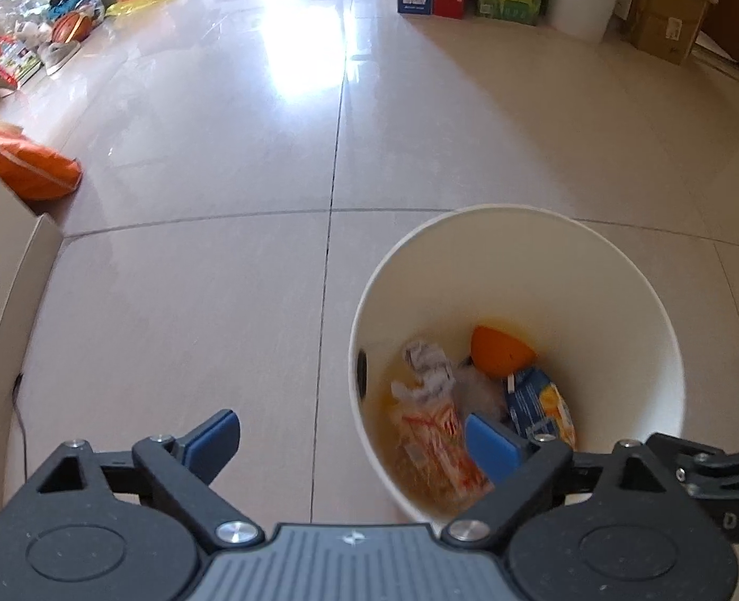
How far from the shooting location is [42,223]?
1.895 ft

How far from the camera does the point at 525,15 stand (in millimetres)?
975

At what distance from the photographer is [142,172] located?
0.700 meters

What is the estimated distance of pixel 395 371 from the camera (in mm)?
396

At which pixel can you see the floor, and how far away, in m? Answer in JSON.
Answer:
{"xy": [199, 311], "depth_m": 0.551}

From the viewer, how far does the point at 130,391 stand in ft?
1.625

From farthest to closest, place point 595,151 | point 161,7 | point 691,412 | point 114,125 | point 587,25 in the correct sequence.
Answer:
point 161,7 → point 587,25 → point 114,125 → point 595,151 → point 691,412

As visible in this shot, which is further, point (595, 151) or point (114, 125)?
point (114, 125)

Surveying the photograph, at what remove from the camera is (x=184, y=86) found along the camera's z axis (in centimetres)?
84.6

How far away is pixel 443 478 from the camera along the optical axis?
1.234ft

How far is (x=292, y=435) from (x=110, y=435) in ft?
0.902

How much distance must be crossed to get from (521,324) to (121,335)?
55.5cm

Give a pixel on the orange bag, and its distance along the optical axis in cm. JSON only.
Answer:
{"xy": [35, 170], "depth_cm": 56.3}

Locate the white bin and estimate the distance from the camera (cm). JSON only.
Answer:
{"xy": [639, 306], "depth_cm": 26.3}

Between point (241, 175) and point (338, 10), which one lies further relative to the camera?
point (338, 10)

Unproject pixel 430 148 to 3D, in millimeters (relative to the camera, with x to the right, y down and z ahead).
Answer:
(110, -273, 689)

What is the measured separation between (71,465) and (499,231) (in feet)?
1.002

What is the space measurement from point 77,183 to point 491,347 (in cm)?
87.9

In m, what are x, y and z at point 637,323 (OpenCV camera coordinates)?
(0.211, 0.015, 0.269)

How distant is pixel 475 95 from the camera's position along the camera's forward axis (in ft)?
2.543
